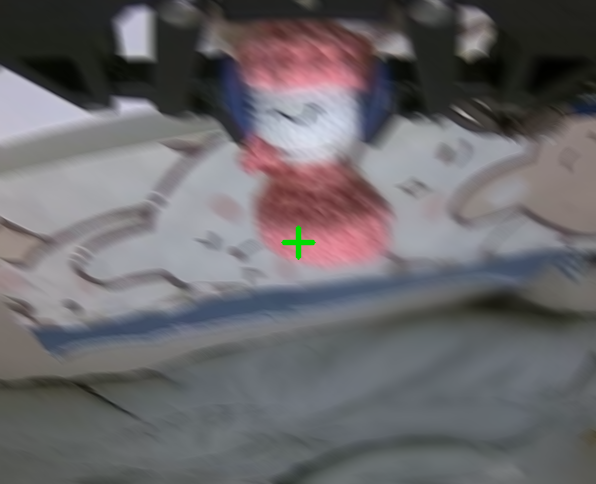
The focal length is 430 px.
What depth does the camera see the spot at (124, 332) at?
61.0 centimetres
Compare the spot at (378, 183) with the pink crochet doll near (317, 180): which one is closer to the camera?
the pink crochet doll near (317, 180)
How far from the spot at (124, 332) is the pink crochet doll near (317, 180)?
56.4 centimetres
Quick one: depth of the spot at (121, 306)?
54.7 centimetres
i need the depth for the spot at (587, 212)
58.6 centimetres
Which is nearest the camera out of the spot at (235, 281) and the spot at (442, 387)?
the spot at (235, 281)
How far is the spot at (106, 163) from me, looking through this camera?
38.5 centimetres
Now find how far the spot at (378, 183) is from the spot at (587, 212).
39.6 centimetres
